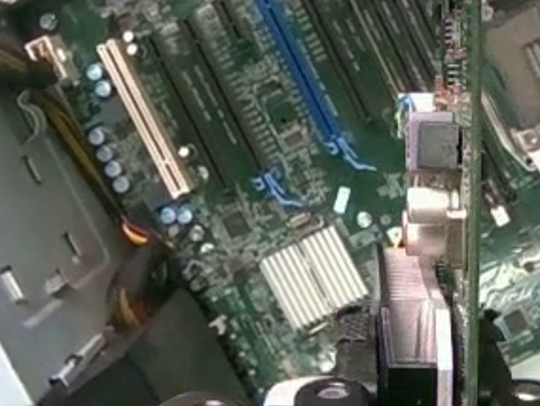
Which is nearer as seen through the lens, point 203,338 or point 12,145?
point 12,145

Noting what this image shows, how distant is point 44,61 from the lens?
0.36 m

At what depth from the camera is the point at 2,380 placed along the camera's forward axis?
271 mm

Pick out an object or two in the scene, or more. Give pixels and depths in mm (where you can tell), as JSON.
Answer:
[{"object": "motherboard", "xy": [243, 205], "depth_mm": 399}, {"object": "gpu", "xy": [463, 129]}]

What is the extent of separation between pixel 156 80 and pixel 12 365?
0.558ft

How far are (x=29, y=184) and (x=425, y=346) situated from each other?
10.00 inches

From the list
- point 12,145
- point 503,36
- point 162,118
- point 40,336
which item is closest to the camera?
point 40,336

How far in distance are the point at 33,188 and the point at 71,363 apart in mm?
84

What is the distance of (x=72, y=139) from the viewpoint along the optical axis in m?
0.39

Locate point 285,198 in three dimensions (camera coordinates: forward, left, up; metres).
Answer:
(0.395, -0.009, 0.003)

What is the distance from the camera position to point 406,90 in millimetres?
378

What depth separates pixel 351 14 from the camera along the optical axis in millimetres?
375

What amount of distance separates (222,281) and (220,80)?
0.10 m

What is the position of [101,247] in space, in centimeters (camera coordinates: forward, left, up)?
(37.9, 8.0, -2.1)

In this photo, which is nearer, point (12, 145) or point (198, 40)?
point (12, 145)

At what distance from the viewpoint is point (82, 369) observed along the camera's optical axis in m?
0.30

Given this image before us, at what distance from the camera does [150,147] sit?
0.38 m

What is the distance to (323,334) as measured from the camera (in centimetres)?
40.4
